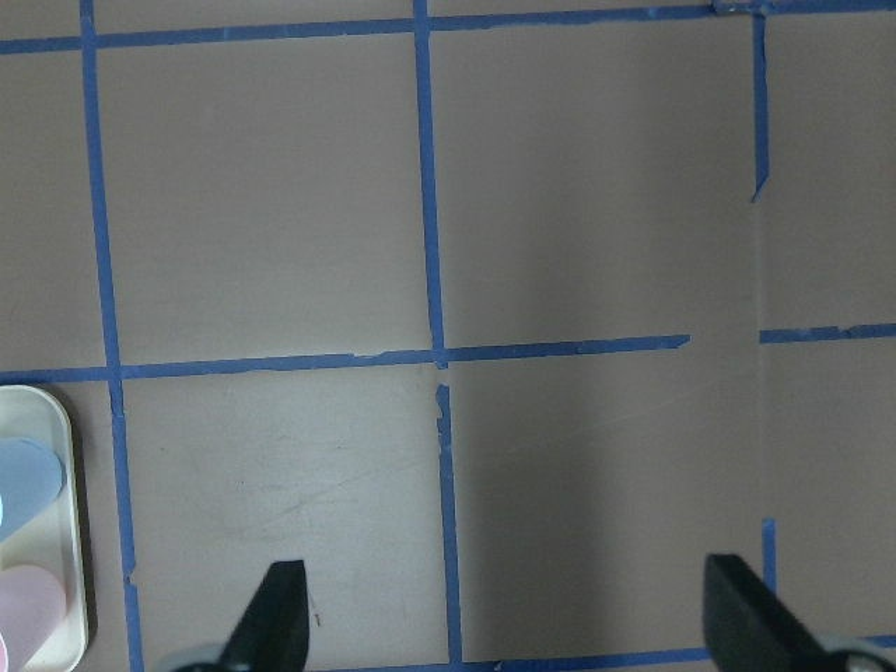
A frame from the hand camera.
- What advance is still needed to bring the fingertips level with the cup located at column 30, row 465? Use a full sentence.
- Counting only the direction the gripper points, the cup located at column 30, row 465 is ahead of the jaw tips by 28.0 centimetres.
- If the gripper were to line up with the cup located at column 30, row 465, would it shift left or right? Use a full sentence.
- From the hand's current position, the cup located at column 30, row 465 is to the left.
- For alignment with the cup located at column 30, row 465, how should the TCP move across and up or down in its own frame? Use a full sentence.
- To center the cup located at column 30, row 465 on the tool axis, the gripper moves 30.6 centimetres left and 6.3 centimetres down.
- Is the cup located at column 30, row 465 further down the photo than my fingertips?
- No.
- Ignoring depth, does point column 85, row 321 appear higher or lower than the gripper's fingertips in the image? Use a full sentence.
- Point column 85, row 321 is higher in the image.
